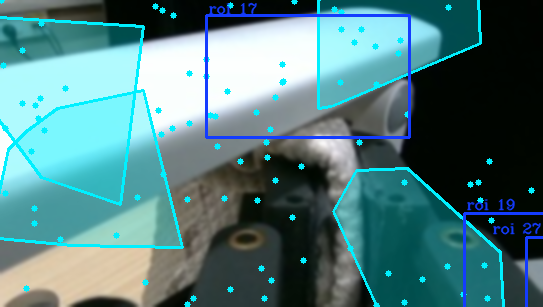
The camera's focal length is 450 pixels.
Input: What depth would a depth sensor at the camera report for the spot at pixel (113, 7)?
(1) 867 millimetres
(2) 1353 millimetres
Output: 2
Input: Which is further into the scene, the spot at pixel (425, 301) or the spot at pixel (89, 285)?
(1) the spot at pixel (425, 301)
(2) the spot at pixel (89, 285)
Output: 2
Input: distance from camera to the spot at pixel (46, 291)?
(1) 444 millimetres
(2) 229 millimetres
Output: 1
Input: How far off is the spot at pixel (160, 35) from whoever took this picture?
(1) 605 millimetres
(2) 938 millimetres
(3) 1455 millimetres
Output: 3
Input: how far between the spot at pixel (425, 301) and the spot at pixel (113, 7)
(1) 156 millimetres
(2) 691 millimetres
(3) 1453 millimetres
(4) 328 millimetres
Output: 3
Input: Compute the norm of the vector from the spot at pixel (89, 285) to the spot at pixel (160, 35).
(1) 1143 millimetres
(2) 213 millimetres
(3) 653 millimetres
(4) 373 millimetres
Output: 1
